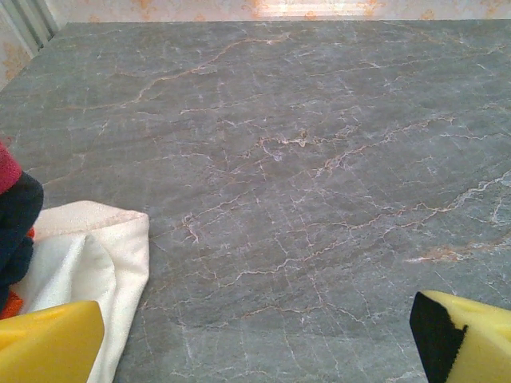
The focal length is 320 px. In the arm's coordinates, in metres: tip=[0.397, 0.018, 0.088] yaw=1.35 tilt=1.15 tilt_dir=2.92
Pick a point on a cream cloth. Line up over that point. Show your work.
Cream cloth: pixel (104, 255)
Going straight down, the gripper lands at: (258, 364)
Gap right in the image ≈ -0.081 m
Gap up in the image ≈ 0.047 m
Image right, in the arm's axes = (cos(yaw), sin(yaw)) = (cos(1.35), sin(1.35)) = (0.219, 0.976)
Image up, in the arm's axes = (-sin(yaw), cos(yaw)) = (-0.976, 0.219)
Move = gap right × image right + gap up × image up = -0.081 × (0.219, 0.976) + 0.047 × (-0.976, 0.219) = (-0.064, -0.069) m
Target = tip + move = (0.397, 0.018) + (-0.064, -0.069) = (0.333, -0.051) m
Length of the move = √((-0.064)² + (-0.069)²) = 0.094 m
Already lined up (within 0.02 m)? 0.094 ≥ 0.02, so no
